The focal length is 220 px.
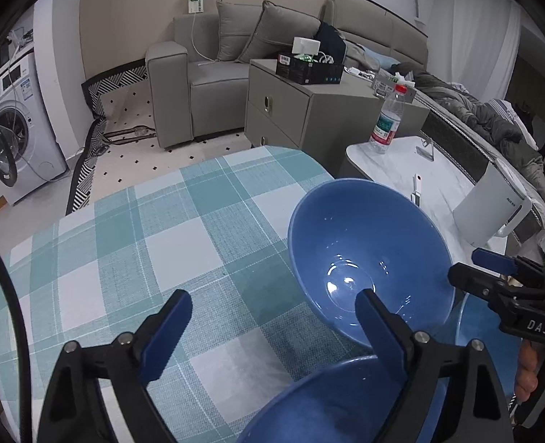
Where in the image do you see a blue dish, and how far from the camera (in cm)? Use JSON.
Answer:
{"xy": [327, 409], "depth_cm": 12.8}

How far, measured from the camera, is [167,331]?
77 millimetres

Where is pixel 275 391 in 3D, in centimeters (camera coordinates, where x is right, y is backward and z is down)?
(0.2, -15.8, 15.4)

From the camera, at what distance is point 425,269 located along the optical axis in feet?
0.610

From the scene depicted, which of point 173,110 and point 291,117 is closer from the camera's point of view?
point 291,117

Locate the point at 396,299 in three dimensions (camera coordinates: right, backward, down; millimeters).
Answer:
(131, -197, 82)

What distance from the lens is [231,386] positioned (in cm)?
15.7

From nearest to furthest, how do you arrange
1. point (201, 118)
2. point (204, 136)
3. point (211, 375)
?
point (211, 375) → point (201, 118) → point (204, 136)

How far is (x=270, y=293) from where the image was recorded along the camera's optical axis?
0.722ft

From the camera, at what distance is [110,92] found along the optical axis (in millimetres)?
1096

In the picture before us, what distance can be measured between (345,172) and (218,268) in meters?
0.479

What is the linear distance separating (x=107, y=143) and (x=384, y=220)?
1.535 metres

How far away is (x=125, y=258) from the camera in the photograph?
0.220 metres

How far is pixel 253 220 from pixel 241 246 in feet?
0.131

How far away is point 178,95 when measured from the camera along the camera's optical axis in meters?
0.835

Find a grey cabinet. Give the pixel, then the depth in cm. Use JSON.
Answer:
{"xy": [287, 108], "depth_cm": 61.0}

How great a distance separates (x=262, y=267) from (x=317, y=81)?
55.9 centimetres

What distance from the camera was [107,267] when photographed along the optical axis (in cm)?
20.8

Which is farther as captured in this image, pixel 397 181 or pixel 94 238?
pixel 397 181

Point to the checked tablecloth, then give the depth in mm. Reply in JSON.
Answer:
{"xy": [139, 249], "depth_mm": 230}

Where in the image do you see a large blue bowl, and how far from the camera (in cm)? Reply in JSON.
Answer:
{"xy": [370, 256], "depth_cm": 22.9}
